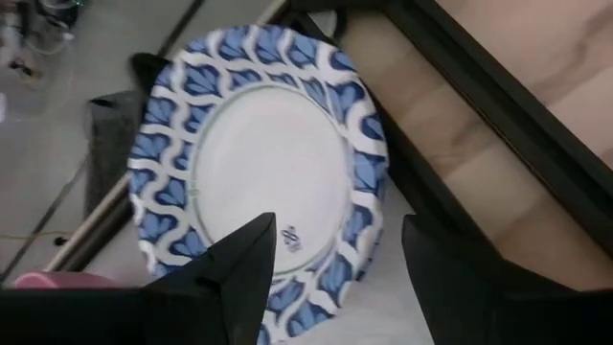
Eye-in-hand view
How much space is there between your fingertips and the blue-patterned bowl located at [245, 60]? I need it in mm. 136
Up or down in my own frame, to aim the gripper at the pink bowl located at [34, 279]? down
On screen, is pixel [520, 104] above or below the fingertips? above
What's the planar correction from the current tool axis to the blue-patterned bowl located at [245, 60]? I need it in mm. 52 to the left; 56 up
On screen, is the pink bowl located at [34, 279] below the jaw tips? yes
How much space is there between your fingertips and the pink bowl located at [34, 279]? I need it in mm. 275
